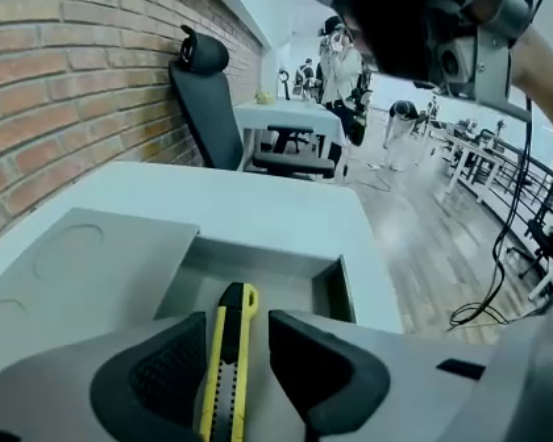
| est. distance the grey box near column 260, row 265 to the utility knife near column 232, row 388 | 0.114 m |
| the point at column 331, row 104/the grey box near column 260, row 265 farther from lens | The point at column 331, row 104 |
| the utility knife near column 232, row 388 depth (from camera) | 0.105 m |
